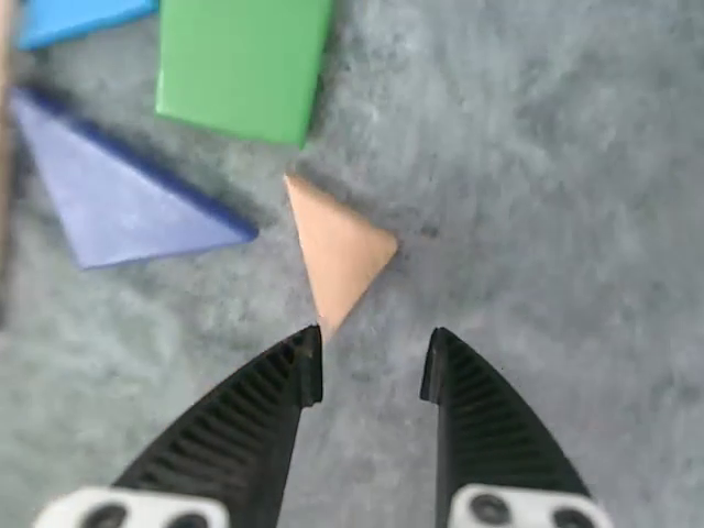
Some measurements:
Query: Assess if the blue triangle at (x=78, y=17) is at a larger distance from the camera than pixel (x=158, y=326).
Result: no
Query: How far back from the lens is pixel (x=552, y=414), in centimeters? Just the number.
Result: 15.4
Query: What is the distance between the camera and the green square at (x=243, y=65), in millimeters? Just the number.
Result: 109
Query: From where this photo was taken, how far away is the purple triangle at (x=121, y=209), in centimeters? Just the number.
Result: 12.5
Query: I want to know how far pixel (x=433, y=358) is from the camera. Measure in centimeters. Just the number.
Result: 11.5
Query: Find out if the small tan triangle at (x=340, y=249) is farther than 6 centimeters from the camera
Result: yes
